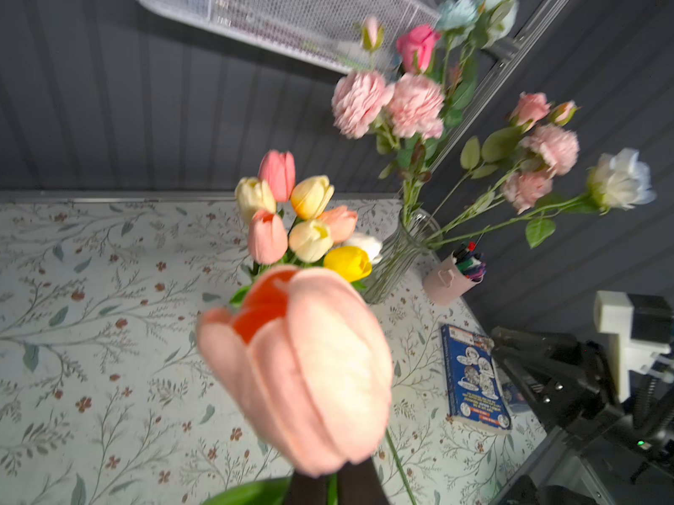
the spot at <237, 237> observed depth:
23.5 inches
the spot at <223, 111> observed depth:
20.5 inches
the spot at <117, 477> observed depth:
13.2 inches
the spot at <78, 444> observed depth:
13.2 inches
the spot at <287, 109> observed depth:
22.6 inches
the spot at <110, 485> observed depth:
12.9 inches
